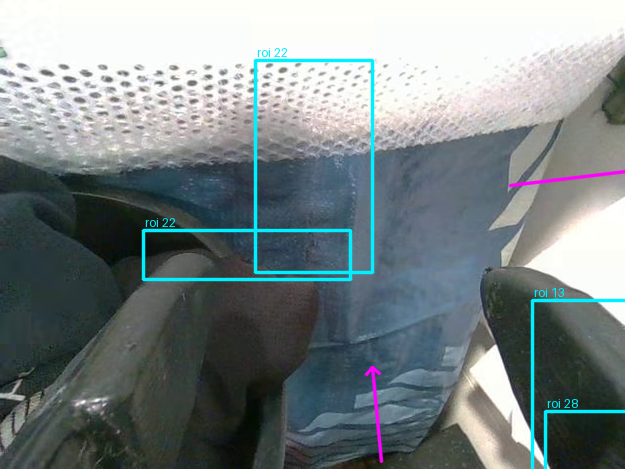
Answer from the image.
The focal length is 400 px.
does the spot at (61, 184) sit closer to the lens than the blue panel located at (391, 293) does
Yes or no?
Yes
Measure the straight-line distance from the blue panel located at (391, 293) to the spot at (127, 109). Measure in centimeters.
26.6cm
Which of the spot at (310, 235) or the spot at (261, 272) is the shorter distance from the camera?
The spot at (261, 272) is in front.
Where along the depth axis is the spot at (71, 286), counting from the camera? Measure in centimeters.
14.3cm.
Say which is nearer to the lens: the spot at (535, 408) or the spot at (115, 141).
The spot at (535, 408) is closer.
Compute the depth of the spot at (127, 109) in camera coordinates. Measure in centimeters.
Approximately 18.6cm.
